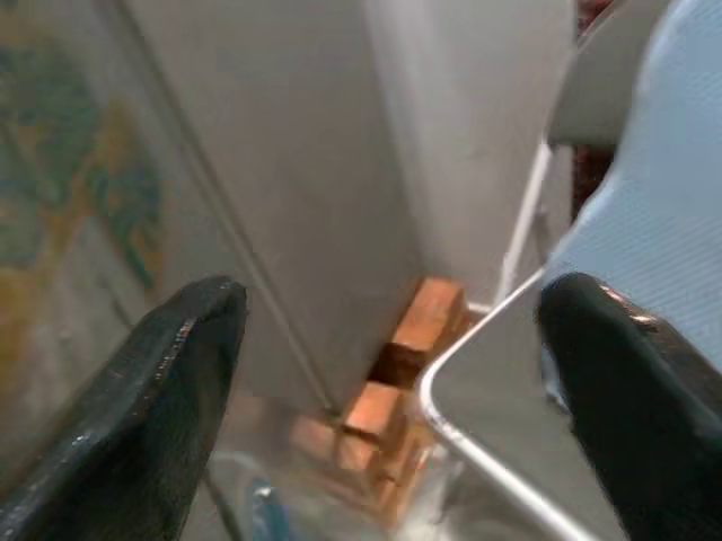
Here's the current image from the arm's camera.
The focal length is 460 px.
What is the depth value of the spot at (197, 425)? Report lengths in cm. Somewhere near 7.5 cm.
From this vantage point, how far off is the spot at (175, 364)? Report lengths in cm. Estimated at 6.7 cm.
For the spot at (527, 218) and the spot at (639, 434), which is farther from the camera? That's the spot at (527, 218).
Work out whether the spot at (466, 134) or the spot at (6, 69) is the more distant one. That would be the spot at (466, 134).
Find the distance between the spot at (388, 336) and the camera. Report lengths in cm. It's roughly 90.2 cm from the lens.
